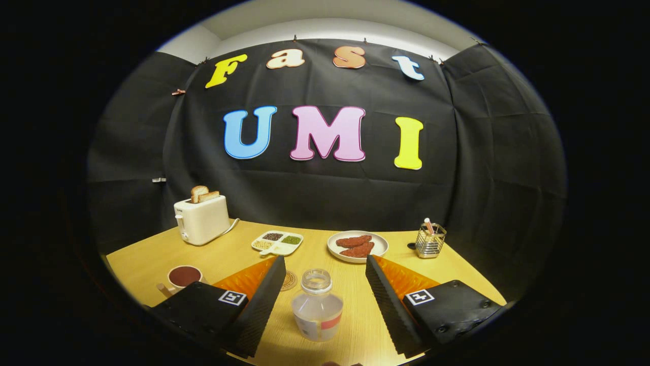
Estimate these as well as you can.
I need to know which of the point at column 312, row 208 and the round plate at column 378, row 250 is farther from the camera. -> The point at column 312, row 208.
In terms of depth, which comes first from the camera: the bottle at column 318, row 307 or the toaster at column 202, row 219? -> The bottle.
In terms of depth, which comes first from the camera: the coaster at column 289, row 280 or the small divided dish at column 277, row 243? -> The coaster.
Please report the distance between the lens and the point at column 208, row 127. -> 72.3 centimetres.
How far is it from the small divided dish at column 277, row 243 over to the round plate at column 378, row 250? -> 32.0 centimetres.
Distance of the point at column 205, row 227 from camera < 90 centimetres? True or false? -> True.
